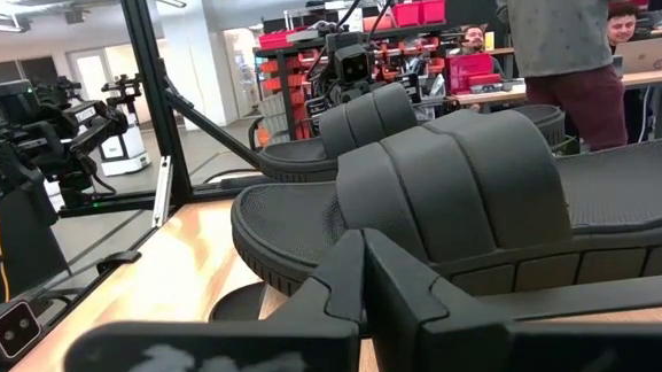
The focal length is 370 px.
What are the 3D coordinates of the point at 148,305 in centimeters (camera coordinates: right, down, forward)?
(-21.3, 14.0, 42.8)

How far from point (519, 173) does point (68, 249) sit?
3.080 m

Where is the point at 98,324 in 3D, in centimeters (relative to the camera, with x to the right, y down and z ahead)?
(-26.0, 15.4, 40.6)

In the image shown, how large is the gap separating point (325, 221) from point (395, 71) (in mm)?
2027

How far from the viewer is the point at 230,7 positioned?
4603 millimetres

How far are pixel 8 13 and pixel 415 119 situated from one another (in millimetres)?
5652

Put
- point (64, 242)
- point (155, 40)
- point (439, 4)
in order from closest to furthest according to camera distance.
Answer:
1. point (155, 40)
2. point (439, 4)
3. point (64, 242)

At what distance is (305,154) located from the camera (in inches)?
12.23

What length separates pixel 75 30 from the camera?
422.4 centimetres

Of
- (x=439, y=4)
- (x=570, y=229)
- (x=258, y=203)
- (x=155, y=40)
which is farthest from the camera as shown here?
(x=439, y=4)

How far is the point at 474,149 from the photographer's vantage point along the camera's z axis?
12.9 centimetres

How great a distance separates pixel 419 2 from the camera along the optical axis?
1.967 m

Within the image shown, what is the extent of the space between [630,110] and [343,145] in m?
2.800

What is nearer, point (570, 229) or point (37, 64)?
point (570, 229)

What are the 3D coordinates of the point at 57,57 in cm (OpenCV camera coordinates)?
(-325.3, -152.4, 427.4)

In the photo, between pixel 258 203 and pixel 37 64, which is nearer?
pixel 258 203

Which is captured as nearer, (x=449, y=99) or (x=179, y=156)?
(x=179, y=156)

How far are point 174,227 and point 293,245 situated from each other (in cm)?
55.1

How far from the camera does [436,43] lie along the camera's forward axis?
6.690 ft

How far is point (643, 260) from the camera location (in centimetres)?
13.0

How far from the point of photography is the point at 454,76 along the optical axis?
2.218 meters

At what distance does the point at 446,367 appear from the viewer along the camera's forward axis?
0.049 meters

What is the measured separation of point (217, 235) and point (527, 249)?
0.528 meters
